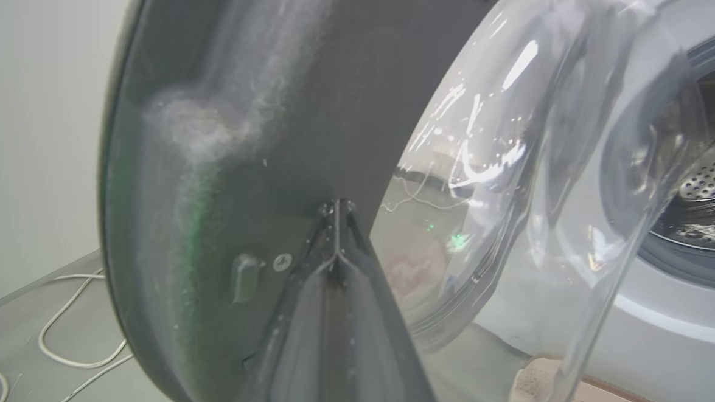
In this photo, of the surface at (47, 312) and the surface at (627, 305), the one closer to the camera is the surface at (627, 305).
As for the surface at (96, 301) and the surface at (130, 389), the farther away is the surface at (96, 301).
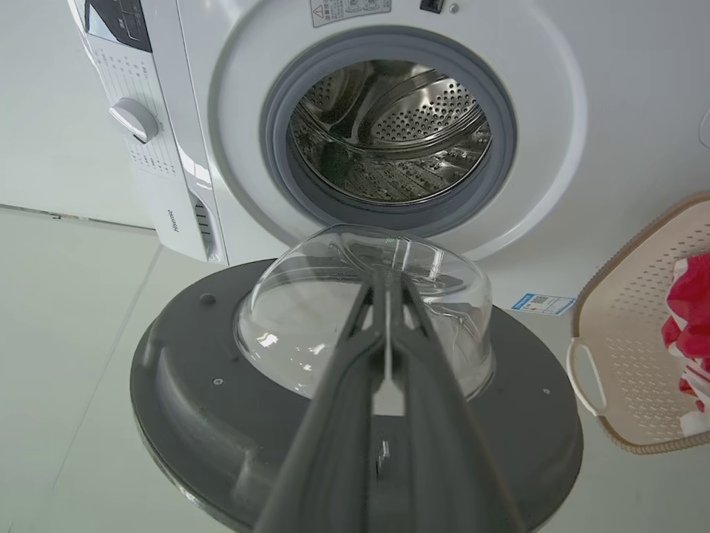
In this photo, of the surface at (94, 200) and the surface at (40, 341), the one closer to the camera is the surface at (40, 341).
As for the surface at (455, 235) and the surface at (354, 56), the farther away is the surface at (455, 235).
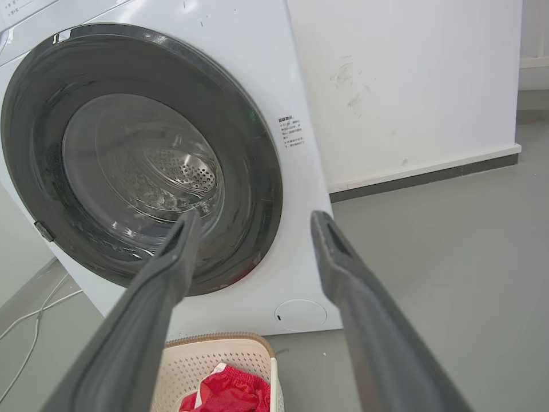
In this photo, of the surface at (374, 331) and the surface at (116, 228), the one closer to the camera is the surface at (374, 331).
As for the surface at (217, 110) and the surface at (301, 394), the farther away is the surface at (301, 394).
